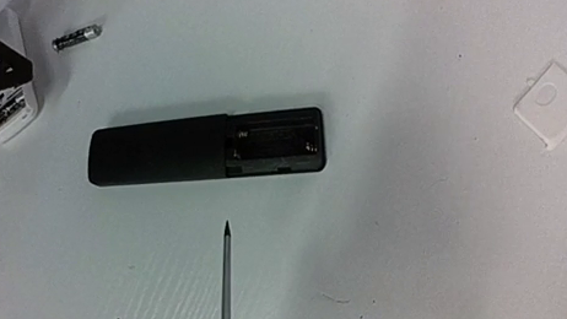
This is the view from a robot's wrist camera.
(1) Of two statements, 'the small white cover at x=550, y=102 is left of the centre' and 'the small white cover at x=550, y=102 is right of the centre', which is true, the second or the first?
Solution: the second
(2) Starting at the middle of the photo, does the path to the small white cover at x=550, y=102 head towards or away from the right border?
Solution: towards
